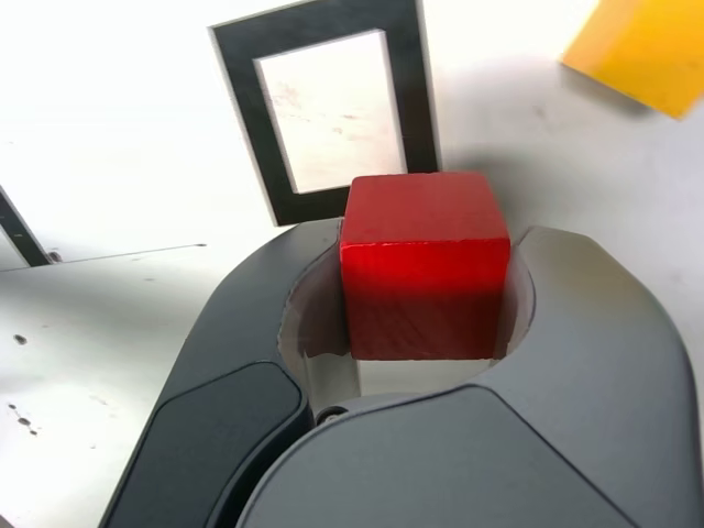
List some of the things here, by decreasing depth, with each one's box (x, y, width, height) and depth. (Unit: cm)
- black square frame: [212, 0, 226, 226]; 20.3 cm
- yellow block: [563, 0, 141, 118]; 14.9 cm

